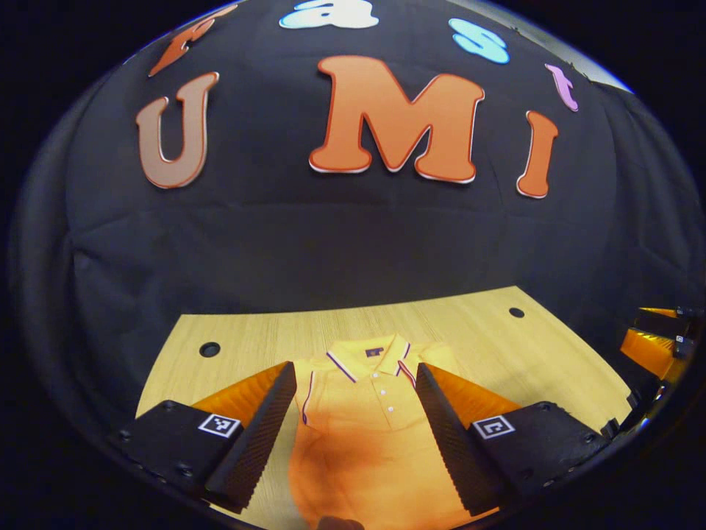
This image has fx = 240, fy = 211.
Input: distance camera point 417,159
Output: 16.3 inches.
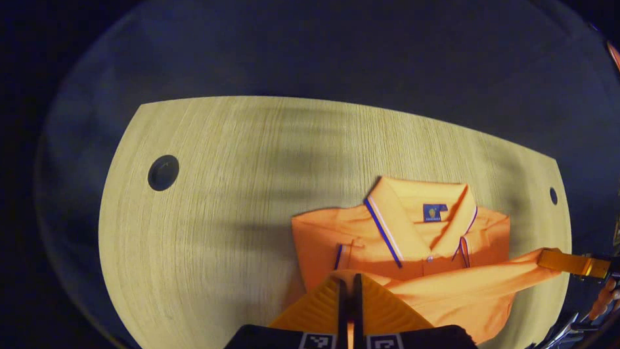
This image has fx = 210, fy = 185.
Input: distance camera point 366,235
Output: 9.3 inches.
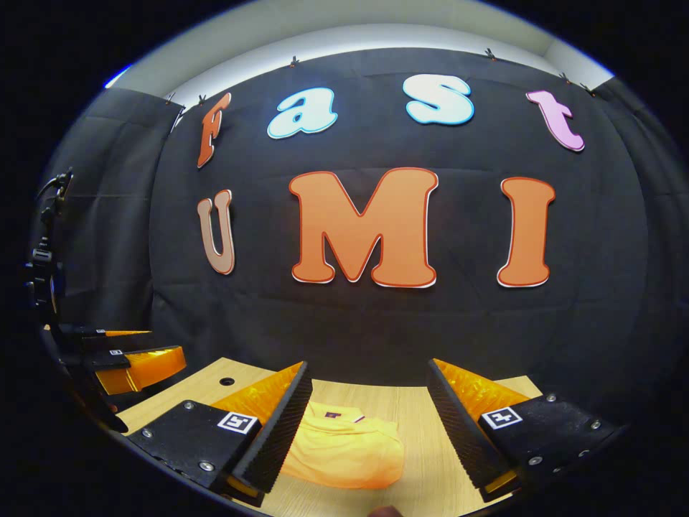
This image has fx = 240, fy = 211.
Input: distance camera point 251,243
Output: 24.0 inches.
